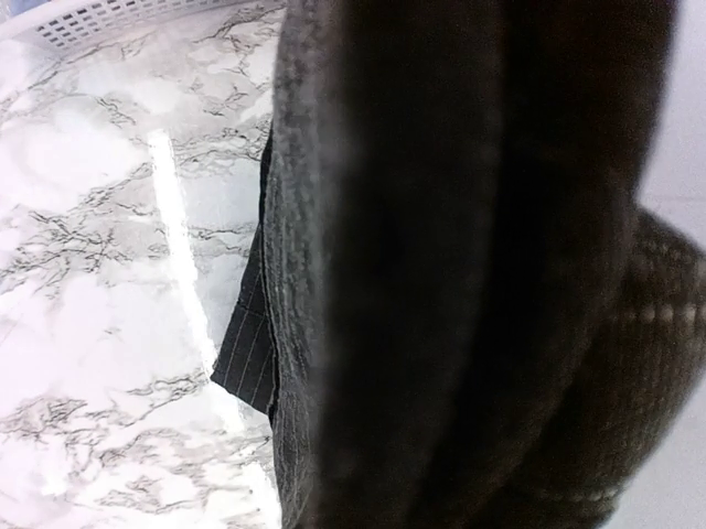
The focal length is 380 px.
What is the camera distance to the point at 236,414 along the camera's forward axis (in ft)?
0.904

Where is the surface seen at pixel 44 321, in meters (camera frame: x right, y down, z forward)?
(-0.233, 0.046, 0.230)

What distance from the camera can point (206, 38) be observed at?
0.850 ft

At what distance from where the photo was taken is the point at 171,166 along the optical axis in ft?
0.845

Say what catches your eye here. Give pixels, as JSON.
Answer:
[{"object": "black pinstriped shirt", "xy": [364, 276]}]

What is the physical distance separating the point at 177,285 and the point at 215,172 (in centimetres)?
8.9

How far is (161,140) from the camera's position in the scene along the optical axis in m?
0.254

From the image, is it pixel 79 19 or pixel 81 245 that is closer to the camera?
pixel 79 19

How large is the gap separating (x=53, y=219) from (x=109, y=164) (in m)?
0.063

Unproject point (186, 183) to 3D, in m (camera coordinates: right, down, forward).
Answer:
(-0.116, -0.058, 0.261)

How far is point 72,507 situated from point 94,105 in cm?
34.8

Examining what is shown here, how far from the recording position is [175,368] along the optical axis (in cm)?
26.2

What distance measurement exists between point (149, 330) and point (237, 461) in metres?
0.129

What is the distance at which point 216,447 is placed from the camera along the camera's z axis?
10.67 inches

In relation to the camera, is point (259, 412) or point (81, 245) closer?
point (81, 245)

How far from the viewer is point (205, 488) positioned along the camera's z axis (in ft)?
0.879

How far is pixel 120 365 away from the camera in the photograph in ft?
0.818
